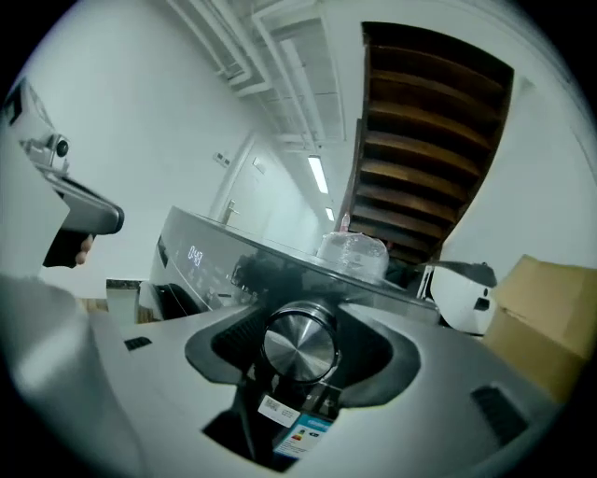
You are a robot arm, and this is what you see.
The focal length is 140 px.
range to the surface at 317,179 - 2.66 metres.
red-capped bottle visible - 0.
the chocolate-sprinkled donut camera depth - No chocolate-sprinkled donut in this image.
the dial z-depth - 0.08 metres.
